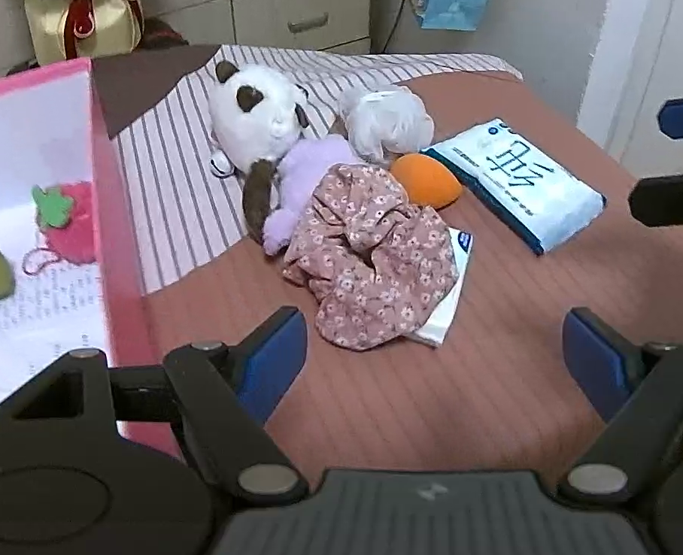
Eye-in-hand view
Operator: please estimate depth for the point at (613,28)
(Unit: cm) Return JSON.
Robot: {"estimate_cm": 67.8}
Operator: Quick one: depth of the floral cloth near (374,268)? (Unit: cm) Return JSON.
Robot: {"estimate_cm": 30.8}
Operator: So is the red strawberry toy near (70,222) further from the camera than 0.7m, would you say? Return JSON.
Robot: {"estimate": false}
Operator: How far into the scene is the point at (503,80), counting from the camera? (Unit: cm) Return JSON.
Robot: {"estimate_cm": 53.3}
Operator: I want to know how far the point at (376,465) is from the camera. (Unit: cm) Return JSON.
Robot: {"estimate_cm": 27.8}
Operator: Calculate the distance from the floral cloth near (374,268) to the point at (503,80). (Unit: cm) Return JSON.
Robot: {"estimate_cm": 33.2}
